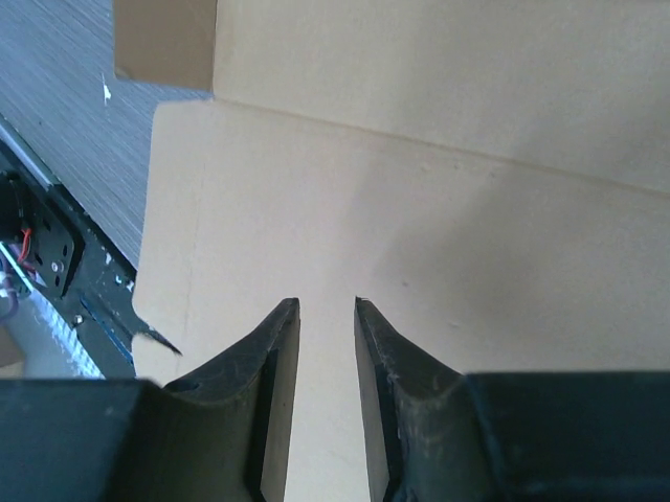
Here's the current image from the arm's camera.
Of the two, the surface at 508,143 and the surface at 311,476, the one nearest the camera is the surface at 508,143.
The surface at 376,356 is at a depth of 9.1 centimetres.
Along the camera's viewing axis, the surface at 576,300 is 16.4 centimetres out.
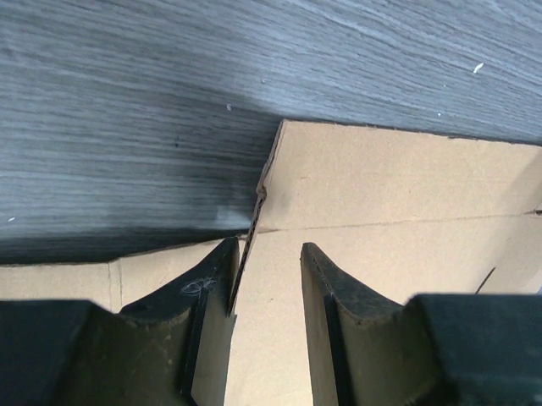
Of the two, the surface at 215,145 and the surface at 367,304, the one nearest the camera is the surface at 367,304.
The surface at 51,107 is at a depth of 10.7 centimetres.
Along the camera's viewing axis, the surface at 486,275 is 31.0 centimetres out.
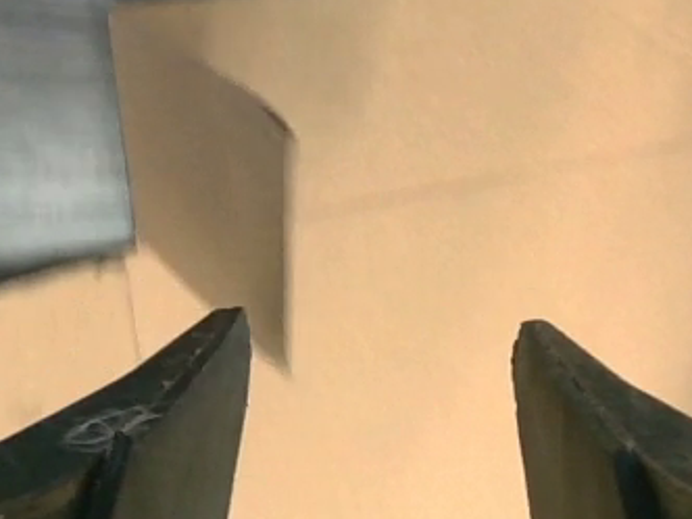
Of the two, the surface at 94,105 and the surface at 630,140, the one nearest the camera is the surface at 94,105.
The surface at 463,276 is at a depth of 24.8 centimetres.
Along the camera's viewing axis, the surface at 188,319 is 21.7 centimetres out.
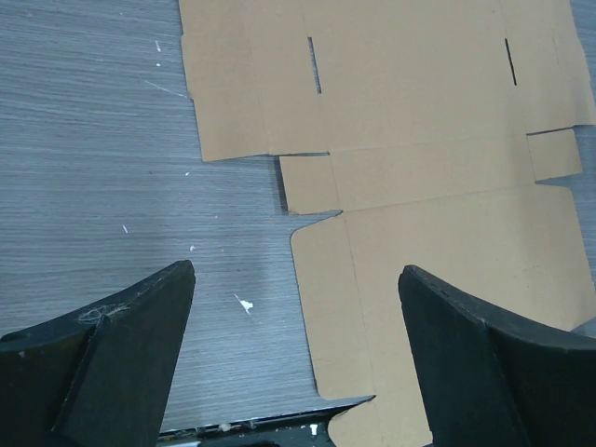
Of the two, the surface at 114,171 and the surface at 418,338, the one nearest the camera is the surface at 418,338.
The surface at 59,206 is at a depth of 29.1 centimetres.
Along the camera's viewing axis, the surface at 542,105 is 44.3 centimetres out.
